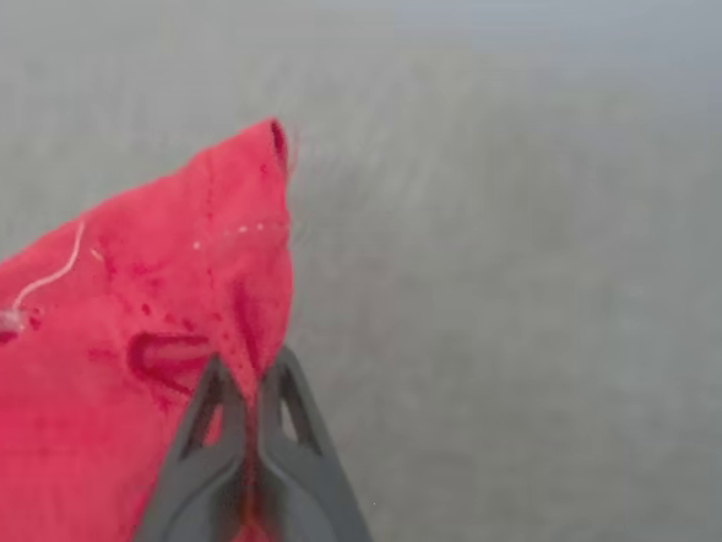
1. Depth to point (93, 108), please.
0.215 m
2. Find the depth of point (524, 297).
0.208 m
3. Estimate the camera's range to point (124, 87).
0.220 m
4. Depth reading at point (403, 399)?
0.190 m
